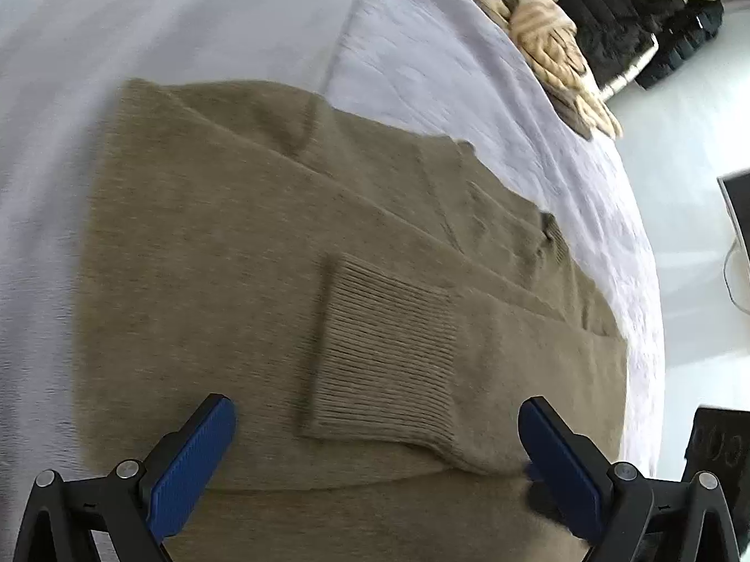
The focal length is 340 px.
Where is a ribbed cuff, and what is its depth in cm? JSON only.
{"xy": [382, 384], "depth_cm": 15.6}
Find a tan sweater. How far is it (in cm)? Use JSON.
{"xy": [315, 264], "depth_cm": 15.3}
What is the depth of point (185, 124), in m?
0.12
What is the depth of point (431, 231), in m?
0.20
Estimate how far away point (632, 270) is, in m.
0.41
